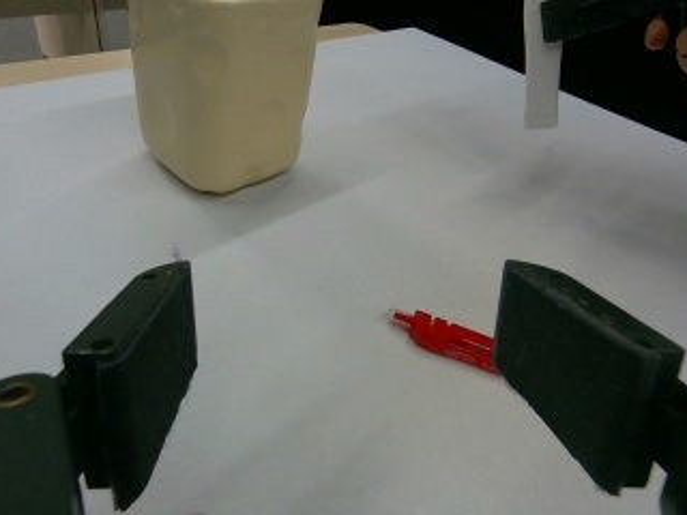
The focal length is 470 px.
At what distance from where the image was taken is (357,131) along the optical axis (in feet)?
1.256

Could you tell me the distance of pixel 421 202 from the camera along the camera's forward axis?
1.048ft

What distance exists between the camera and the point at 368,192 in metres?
0.318

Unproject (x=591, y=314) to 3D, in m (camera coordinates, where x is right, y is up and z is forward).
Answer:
(0.041, -0.010, 0.081)

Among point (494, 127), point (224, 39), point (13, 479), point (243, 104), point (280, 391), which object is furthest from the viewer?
point (494, 127)

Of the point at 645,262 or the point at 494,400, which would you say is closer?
the point at 494,400

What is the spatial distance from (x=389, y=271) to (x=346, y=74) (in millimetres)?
290

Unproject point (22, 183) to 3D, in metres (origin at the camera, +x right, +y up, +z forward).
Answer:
(-0.187, 0.043, 0.257)

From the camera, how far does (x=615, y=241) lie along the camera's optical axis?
329mm

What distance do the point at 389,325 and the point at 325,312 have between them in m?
0.032

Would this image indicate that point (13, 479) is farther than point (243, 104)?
No

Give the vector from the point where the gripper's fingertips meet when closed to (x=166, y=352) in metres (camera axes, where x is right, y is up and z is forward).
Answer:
(-0.032, -0.009, -0.035)

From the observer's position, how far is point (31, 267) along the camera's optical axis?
0.696 feet

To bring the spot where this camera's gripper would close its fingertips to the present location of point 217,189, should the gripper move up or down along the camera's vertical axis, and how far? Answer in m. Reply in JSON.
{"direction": "up", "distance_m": 0.048}

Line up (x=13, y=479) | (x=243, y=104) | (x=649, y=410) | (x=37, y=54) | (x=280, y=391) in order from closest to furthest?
1. (x=13, y=479)
2. (x=649, y=410)
3. (x=280, y=391)
4. (x=243, y=104)
5. (x=37, y=54)

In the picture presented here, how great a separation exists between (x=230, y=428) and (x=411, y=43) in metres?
0.547

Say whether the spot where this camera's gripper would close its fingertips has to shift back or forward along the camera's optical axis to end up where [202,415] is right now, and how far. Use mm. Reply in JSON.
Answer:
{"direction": "forward", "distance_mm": 62}

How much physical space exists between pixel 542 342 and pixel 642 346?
0.020 metres

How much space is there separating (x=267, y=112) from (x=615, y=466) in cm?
22.9

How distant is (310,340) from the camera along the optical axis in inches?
8.41

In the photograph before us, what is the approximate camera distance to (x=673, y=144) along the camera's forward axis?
482 millimetres

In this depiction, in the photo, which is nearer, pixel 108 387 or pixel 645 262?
pixel 108 387

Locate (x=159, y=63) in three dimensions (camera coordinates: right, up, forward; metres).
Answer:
(-0.095, 0.101, 0.234)

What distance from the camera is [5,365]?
0.173 metres

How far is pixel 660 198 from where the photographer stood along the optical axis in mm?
388

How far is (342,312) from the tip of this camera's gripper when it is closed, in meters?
0.118
